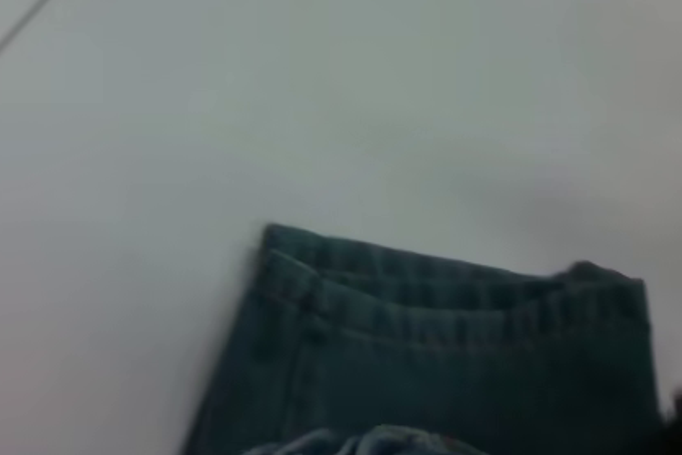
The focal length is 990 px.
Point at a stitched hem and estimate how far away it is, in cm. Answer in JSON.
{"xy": [437, 306], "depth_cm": 44.0}
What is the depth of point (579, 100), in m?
0.530
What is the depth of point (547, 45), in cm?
55.6
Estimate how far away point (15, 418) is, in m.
0.408
